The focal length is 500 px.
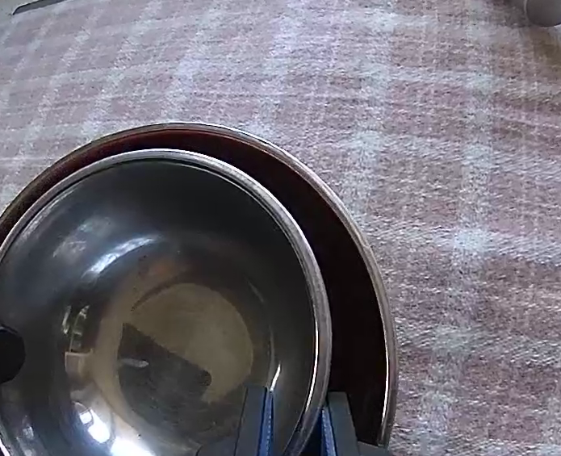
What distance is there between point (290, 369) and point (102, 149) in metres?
0.091

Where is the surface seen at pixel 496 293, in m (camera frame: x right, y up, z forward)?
(0.082, -0.024, 0.176)

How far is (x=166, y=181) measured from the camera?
0.146 metres

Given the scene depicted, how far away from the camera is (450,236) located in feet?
0.619

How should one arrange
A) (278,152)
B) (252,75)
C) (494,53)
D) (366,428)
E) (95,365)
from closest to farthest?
(366,428) < (278,152) < (95,365) < (494,53) < (252,75)

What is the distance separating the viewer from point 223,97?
24.1 centimetres

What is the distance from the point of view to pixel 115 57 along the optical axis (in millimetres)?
277

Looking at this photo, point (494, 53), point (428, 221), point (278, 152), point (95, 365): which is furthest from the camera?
point (494, 53)

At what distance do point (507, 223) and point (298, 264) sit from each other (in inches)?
4.04

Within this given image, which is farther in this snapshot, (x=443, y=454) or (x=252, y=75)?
(x=252, y=75)

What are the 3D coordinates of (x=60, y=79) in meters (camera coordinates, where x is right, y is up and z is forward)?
(-0.138, 0.096, 0.284)

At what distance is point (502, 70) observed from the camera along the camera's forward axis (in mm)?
211

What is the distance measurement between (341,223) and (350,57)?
0.447 ft

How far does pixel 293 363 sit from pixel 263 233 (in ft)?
0.122

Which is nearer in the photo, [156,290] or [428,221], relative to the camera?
[156,290]

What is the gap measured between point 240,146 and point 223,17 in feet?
0.532

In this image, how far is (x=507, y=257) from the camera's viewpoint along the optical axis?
180 mm

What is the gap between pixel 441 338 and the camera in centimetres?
17.5

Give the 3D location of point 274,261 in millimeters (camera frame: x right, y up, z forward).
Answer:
(-2, -9, 140)

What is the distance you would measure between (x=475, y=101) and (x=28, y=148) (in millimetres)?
244

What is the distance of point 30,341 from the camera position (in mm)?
148

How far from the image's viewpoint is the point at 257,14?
10.35 inches

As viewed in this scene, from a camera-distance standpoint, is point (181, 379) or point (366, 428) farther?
point (181, 379)
